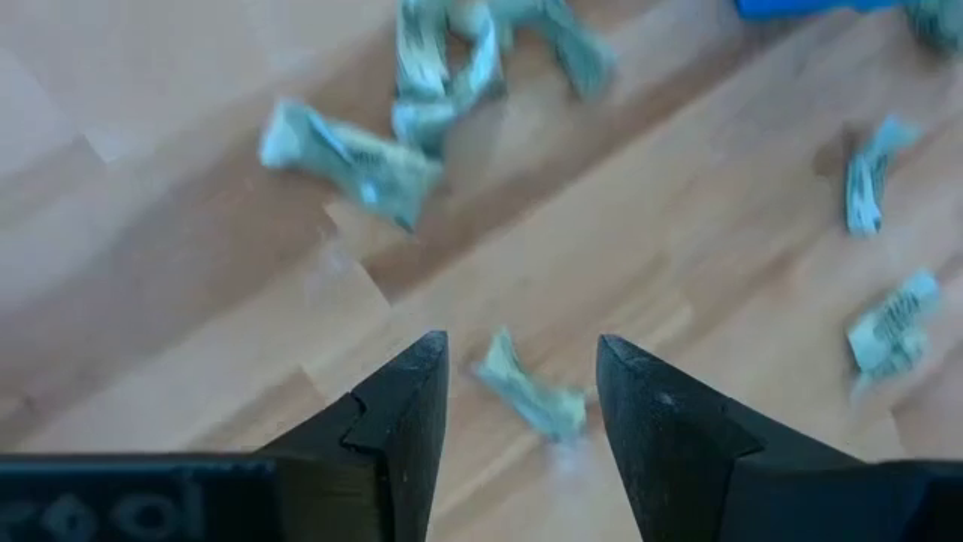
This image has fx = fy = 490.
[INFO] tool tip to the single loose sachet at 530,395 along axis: 8 centimetres
